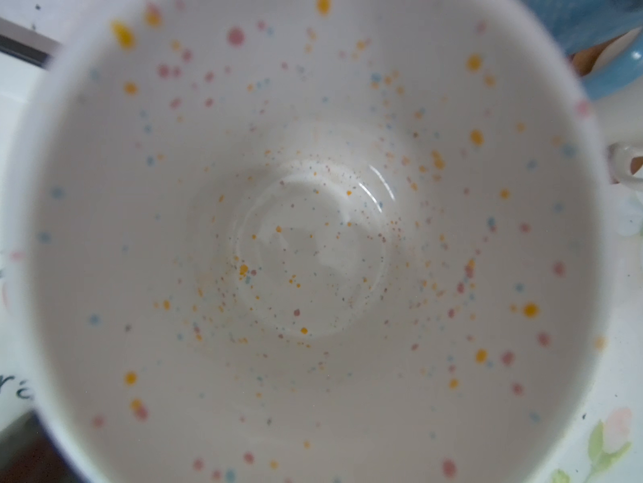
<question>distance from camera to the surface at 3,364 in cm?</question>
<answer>~14.4cm</answer>
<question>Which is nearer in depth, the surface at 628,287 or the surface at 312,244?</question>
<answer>The surface at 312,244</answer>
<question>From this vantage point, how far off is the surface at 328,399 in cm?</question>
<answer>~8.4cm</answer>
